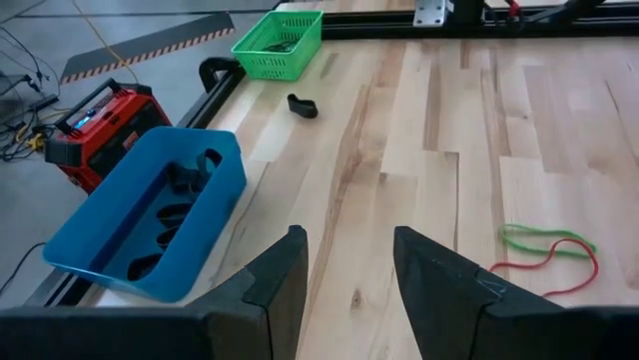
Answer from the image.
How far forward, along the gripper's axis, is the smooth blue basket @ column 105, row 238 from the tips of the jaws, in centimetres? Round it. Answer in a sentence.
The along-axis distance from the fingertips to the smooth blue basket @ column 105, row 238 works out to 21 cm.

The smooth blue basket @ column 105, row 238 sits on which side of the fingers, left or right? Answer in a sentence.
From the hand's current position, the smooth blue basket @ column 105, row 238 is to the left.

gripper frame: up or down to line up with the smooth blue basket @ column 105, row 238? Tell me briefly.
Move the gripper down.

